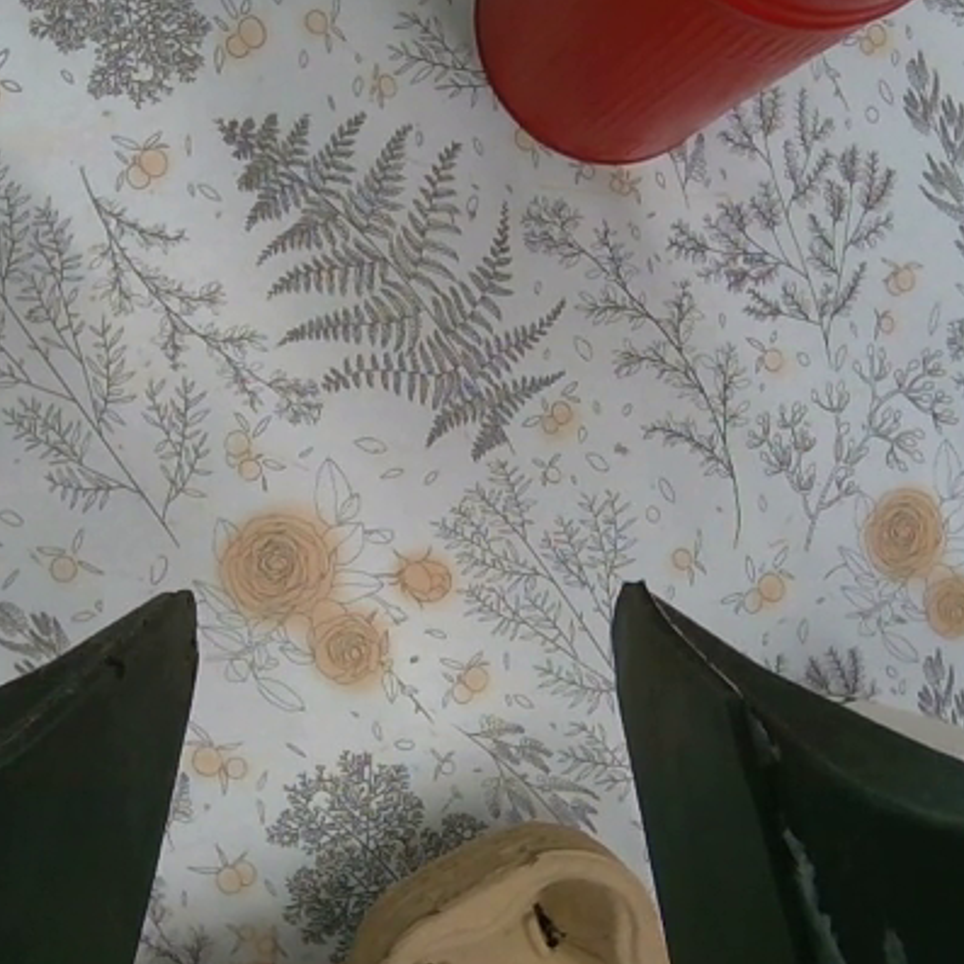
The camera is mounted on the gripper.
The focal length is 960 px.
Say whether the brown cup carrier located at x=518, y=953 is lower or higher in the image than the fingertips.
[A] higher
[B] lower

B

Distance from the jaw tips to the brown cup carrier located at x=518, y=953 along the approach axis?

1.5 centimetres

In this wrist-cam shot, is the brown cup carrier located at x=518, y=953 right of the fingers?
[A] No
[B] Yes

B

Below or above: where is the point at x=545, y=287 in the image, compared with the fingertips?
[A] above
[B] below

A

